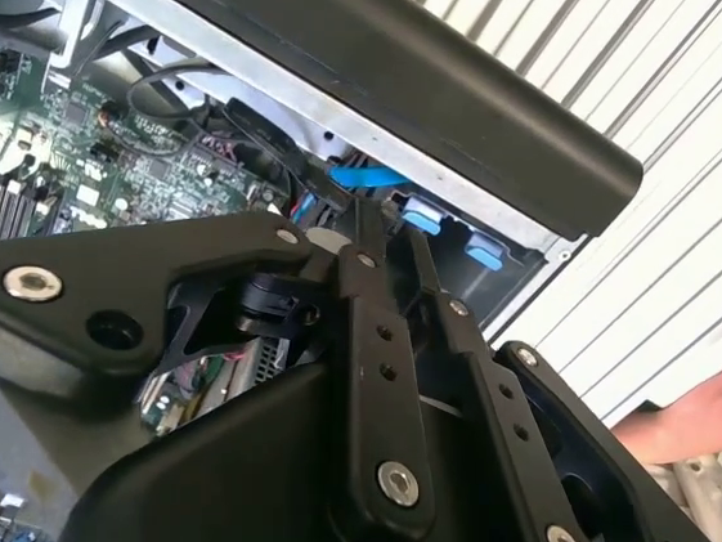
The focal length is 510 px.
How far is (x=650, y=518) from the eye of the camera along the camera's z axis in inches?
3.34

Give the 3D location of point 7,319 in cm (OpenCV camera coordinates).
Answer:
(-4.4, 0.6, 6.3)

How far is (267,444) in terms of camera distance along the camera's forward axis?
2.86 inches

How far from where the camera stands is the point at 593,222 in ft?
0.624

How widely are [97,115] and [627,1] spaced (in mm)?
336

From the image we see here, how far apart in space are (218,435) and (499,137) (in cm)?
14.2

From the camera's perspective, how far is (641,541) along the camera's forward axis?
3.22 inches

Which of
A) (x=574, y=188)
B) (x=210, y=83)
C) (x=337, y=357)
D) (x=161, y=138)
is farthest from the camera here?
(x=161, y=138)

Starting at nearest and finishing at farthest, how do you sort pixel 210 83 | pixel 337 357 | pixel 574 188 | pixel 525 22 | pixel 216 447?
pixel 216 447
pixel 337 357
pixel 574 188
pixel 210 83
pixel 525 22

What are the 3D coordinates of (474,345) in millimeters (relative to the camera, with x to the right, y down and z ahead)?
(25, 16, 112)

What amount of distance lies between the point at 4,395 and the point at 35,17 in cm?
25.1

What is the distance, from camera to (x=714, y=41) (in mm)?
306

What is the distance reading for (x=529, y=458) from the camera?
0.081 m

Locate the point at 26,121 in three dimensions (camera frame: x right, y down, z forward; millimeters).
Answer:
(-218, -97, 327)

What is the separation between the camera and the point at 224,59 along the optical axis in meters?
0.163

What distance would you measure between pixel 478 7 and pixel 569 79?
0.077m

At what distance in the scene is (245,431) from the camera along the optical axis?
0.239ft

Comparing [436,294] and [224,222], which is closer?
[224,222]

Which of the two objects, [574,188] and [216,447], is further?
[574,188]

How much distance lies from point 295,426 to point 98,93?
0.317 meters

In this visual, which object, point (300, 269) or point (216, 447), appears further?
point (300, 269)

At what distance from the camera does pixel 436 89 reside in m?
0.167

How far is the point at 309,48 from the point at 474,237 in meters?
0.101
